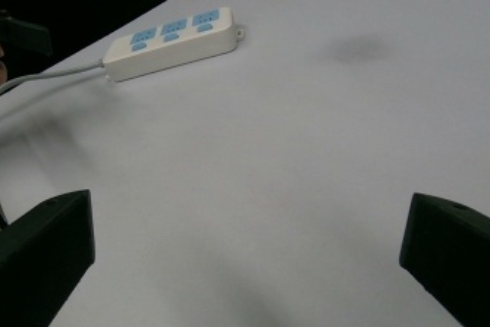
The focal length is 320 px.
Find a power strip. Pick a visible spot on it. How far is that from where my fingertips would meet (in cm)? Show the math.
Where the fingertips would meet: pixel (238, 200), depth ≈ 11.2 cm
Power strip: pixel (201, 35), depth ≈ 35.2 cm
Forward = object depth - fingertip depth = 35.2 - 11.2 = 24.0 cm
Right of the fingertips ≈ -2.1 cm
Down from the fingertips ≈ -16.4 cm
Distance = √(forward² + right² + down²) = √(24.0² + (-2.1)² + (-16.4)²) = 29.1 cm
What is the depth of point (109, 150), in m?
0.304
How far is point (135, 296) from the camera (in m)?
0.194
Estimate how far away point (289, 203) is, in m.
0.205
